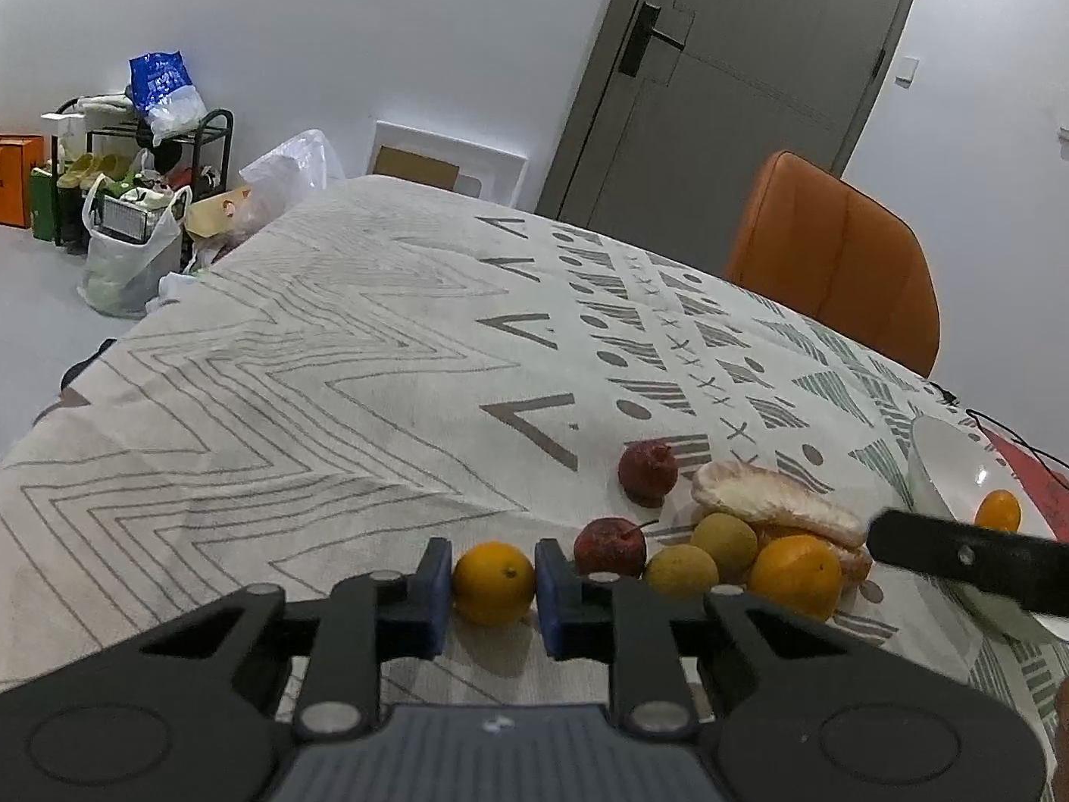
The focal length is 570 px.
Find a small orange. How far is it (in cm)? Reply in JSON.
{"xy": [492, 584], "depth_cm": 13.4}
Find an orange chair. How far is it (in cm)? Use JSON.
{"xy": [837, 266], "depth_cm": 74.4}
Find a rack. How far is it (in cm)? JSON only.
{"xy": [54, 190], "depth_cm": 131.9}
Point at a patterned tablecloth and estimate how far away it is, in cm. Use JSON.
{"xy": [319, 396], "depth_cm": 21.2}
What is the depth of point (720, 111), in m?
1.395
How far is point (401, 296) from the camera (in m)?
0.295
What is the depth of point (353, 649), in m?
0.075
